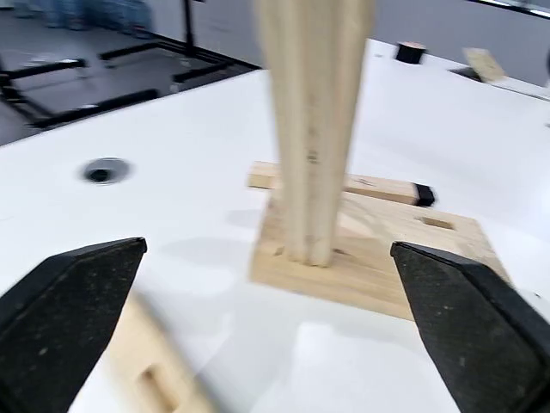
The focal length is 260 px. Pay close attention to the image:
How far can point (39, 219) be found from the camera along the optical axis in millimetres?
257

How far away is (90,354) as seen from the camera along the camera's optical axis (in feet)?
0.231

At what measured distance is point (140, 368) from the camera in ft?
0.525

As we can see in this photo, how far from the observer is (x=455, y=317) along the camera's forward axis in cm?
6.7

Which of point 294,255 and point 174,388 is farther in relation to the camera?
point 294,255

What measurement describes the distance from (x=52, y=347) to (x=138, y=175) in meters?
0.298

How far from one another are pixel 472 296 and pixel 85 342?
0.099m

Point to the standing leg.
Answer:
[314, 129]

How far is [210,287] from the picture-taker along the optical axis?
8.78 inches

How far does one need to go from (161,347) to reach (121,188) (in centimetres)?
20.6

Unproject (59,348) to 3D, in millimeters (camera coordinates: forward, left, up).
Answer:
(63, 52, -30)

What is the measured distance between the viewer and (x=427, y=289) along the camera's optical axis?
0.260 feet

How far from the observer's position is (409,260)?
0.089 metres

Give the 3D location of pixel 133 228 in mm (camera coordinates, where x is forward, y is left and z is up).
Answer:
(262, 141, -3)

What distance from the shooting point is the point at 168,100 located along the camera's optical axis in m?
0.482

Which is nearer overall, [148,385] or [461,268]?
[461,268]

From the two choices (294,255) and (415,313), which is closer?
(415,313)
